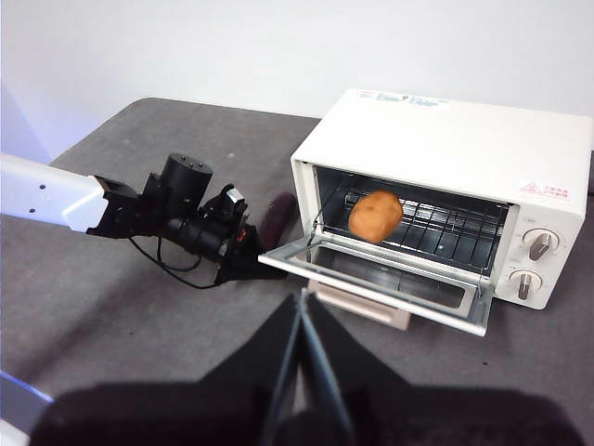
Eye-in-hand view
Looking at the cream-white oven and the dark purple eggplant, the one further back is the dark purple eggplant.
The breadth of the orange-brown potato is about 7 centimeters.
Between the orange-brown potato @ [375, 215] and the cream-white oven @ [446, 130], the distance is 16 centimeters.
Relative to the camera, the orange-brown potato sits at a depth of 57 centimeters.
